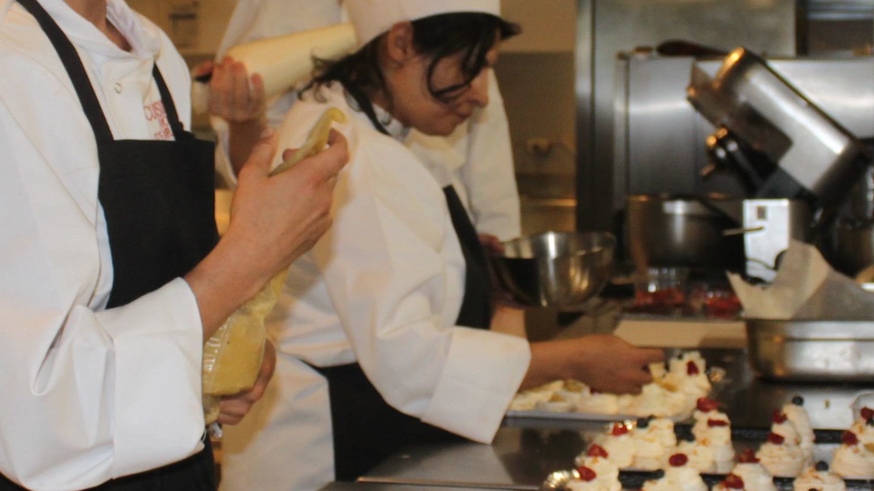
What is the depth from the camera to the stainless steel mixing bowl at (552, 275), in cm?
276.2
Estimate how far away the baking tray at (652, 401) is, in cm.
227.0
